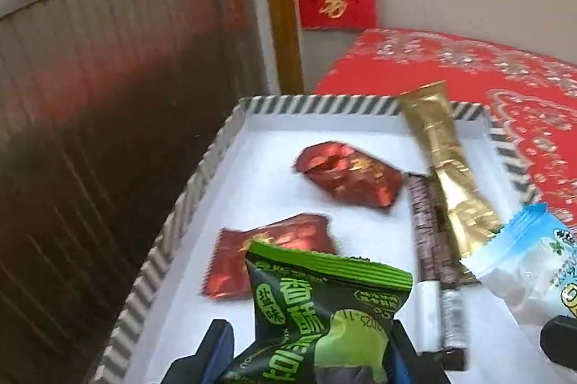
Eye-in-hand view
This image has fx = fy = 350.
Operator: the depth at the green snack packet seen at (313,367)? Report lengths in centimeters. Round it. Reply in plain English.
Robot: Seen from the camera, the green snack packet seen at (313,367) lies at a depth of 9cm.
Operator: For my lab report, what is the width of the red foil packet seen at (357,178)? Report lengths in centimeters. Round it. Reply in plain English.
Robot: A grasp on the red foil packet seen at (357,178) requires a jaw opening of about 4cm.
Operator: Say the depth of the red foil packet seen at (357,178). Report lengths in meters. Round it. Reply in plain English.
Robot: The red foil packet seen at (357,178) has a depth from the camera of 0.23m.
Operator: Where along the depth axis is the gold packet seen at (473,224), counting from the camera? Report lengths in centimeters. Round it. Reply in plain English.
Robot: In camera coordinates, the gold packet seen at (473,224) has a depth of 19cm.
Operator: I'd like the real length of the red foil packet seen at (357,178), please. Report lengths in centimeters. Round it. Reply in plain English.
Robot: The longest measurement of the red foil packet seen at (357,178) is around 7cm.
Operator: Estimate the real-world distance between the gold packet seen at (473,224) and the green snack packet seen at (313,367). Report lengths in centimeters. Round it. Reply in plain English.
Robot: A string stretched from the gold packet seen at (473,224) to the green snack packet seen at (313,367) would measure 14cm.
